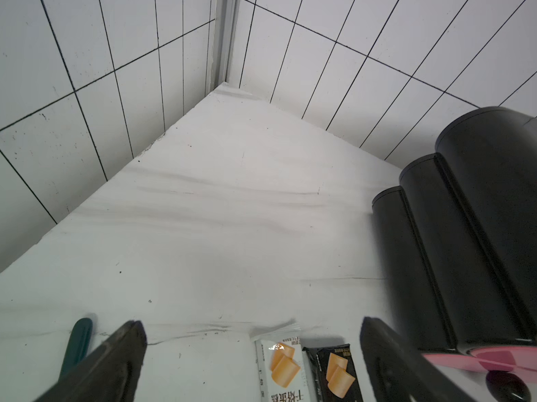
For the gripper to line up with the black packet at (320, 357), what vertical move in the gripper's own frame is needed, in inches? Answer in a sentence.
The TCP, moving up or down in the tool frame to center on the black packet at (320, 357), needs to go 6.1 in down.

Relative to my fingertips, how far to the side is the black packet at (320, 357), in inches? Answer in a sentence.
Relative to the jaws, the side-to-side position of the black packet at (320, 357) is 3.1 in right.

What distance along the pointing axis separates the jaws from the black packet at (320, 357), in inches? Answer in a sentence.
Along the tool axis, the black packet at (320, 357) sits beyond the tool tip by 3.1 in.

